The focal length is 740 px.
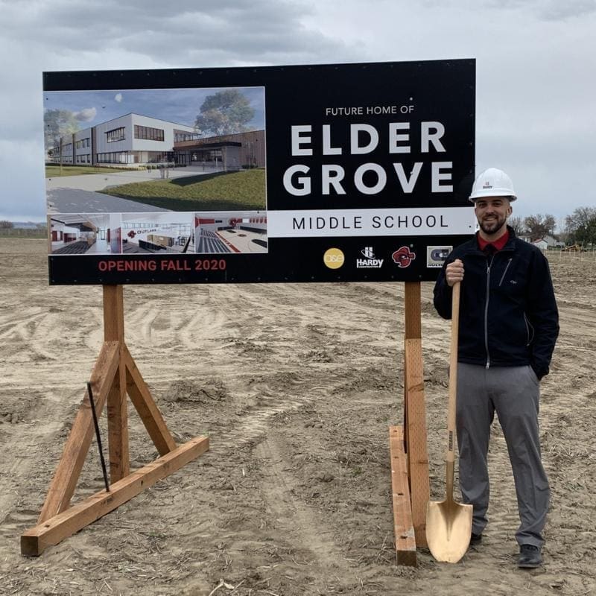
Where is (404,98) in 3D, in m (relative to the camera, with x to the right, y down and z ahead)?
(0.73, -1.36, 5.03)

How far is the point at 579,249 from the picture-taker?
59094mm

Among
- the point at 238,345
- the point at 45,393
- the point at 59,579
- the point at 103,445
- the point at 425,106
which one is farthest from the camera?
the point at 238,345

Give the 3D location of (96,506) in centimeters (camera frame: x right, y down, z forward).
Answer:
(-139, 143, 506)

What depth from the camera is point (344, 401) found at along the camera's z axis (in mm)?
8953

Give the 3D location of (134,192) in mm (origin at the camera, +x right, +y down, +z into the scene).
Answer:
(-1192, -768, 5367)

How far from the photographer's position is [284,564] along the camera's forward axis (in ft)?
14.4

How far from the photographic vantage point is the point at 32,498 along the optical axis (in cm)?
568

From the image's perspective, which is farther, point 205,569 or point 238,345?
point 238,345

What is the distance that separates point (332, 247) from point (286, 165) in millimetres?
668

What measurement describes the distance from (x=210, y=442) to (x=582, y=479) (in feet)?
11.0

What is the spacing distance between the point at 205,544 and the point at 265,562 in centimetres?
50

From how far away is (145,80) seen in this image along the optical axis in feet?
17.3

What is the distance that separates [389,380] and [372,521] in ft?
16.1

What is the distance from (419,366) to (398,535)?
45.0 inches

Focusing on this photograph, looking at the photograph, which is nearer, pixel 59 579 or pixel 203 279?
pixel 59 579

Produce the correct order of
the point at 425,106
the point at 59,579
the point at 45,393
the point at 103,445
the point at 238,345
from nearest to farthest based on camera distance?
the point at 59,579
the point at 425,106
the point at 103,445
the point at 45,393
the point at 238,345

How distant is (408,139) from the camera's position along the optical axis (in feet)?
16.6

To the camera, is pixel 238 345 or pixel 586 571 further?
pixel 238 345

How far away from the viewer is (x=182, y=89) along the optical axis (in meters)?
5.27

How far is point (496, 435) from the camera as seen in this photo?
24.1ft

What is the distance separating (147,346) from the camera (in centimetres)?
1316

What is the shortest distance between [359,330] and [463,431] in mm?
9914
